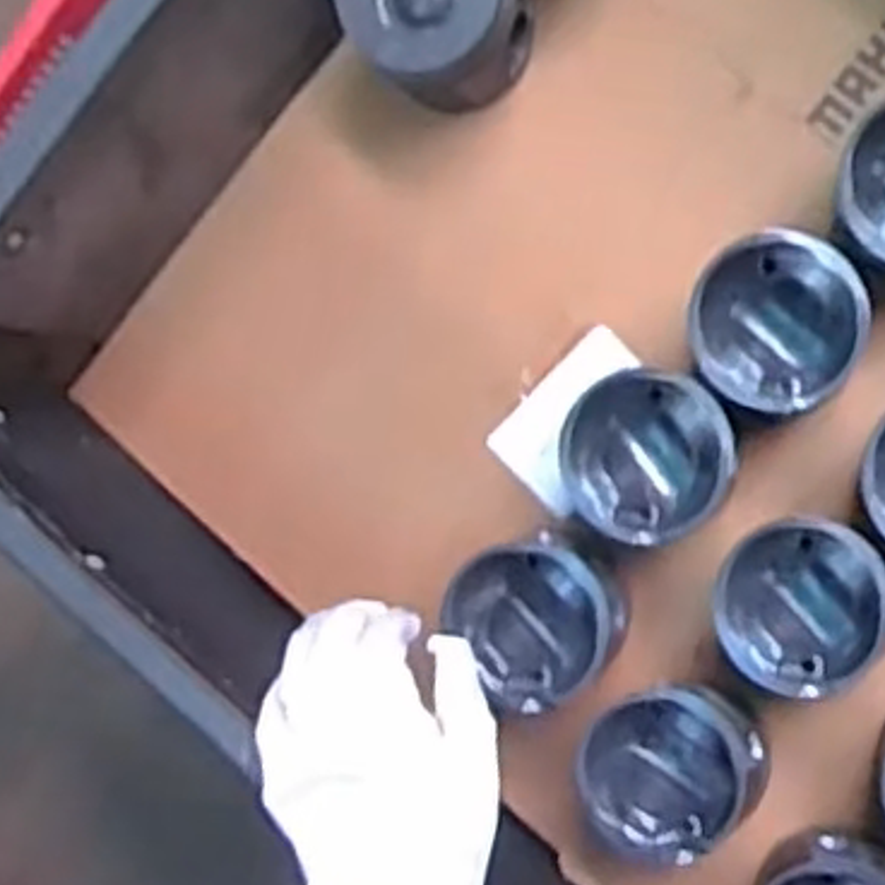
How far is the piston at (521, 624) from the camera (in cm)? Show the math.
Endpoints: (482, 681), (621, 590)
Actual size ≈ 8.6 cm
Size in pixels = √((621 − 482)² + (681 − 590)²) = 166 px
Focal length ≈ 1390 px
Depth = focal length × actual size / size in pixels = 1390 × 8.6 / 166 = 72.0 cm
